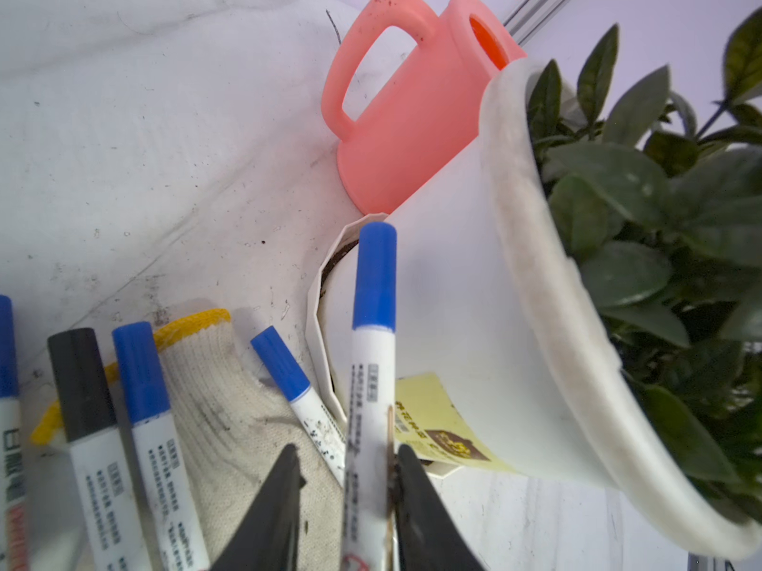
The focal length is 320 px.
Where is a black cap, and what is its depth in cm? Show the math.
Location: (88, 413)
Opposite edges: (68, 330), (92, 433)
Span in pixels = √((92 - 68)² + (433 - 330)²) = 106 px
True span ≈ 3.4 cm
Depth = focal length × true span / span in pixels = 320 × 3.4 / 106 = 10.3 cm
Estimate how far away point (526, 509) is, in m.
0.253
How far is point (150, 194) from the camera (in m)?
0.164
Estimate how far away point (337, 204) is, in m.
0.240
